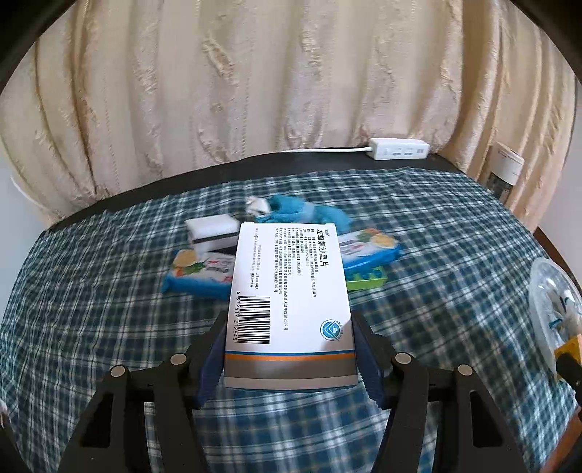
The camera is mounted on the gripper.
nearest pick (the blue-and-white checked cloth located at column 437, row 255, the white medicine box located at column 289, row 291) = The white medicine box
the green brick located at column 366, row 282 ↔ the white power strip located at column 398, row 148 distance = 15.6in
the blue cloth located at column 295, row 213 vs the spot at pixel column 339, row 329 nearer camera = The spot at pixel column 339, row 329
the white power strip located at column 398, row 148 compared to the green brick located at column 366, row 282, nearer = The green brick
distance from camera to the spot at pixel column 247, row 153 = 16.4in
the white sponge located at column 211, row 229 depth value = 8.7in
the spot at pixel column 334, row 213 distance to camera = 9.2in
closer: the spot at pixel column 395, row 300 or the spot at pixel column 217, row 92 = The spot at pixel column 395, row 300
